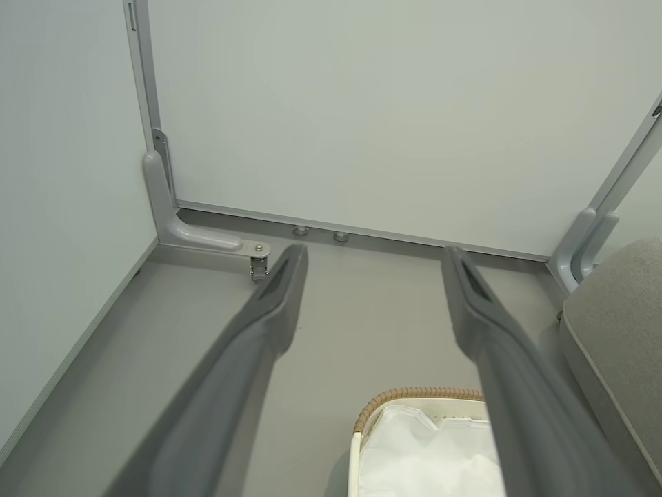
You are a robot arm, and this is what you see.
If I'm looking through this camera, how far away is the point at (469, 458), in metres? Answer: 0.460 m or so.
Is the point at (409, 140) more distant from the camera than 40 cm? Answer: yes
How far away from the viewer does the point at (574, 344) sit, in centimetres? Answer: That's 58.2 cm.
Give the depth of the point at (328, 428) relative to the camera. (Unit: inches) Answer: It's 21.2 in away.
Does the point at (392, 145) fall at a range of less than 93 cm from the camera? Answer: yes
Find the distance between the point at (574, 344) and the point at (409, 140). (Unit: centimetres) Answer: That's roughly 52.6 cm.
